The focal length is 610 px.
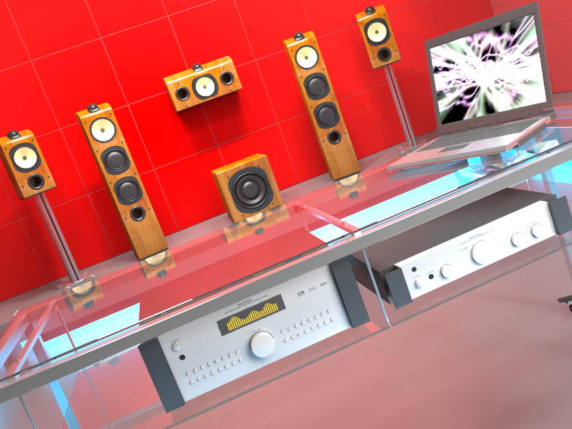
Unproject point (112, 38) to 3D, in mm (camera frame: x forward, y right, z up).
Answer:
(4318, -1240, 1252)

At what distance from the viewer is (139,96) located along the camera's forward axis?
441cm

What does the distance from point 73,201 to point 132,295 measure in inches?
132

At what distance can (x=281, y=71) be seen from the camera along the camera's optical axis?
461cm

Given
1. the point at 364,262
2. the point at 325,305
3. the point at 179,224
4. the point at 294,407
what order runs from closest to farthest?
the point at 325,305
the point at 364,262
the point at 294,407
the point at 179,224

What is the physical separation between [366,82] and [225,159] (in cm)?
127

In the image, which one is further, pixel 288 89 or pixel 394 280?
pixel 288 89

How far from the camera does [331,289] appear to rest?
121cm

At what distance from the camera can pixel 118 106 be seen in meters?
4.39

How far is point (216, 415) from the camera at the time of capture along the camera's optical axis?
216cm

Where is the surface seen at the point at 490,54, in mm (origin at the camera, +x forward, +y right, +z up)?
(1567, 535, 418)

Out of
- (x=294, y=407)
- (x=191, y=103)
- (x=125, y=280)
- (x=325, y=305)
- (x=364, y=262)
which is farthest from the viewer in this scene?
(x=191, y=103)

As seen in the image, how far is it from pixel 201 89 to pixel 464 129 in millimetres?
2925

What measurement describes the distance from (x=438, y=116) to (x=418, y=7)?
3412mm

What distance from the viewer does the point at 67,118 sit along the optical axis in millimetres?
4324

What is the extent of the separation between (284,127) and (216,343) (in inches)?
142

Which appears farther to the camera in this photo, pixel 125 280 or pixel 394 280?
pixel 125 280

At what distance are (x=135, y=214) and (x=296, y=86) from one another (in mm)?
1551

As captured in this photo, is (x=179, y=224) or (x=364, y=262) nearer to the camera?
(x=364, y=262)

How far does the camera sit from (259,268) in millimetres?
1143

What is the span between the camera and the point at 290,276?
1.14 m

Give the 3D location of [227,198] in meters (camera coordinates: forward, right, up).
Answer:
(4.02, -0.38, 0.11)

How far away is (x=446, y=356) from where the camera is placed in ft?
6.50
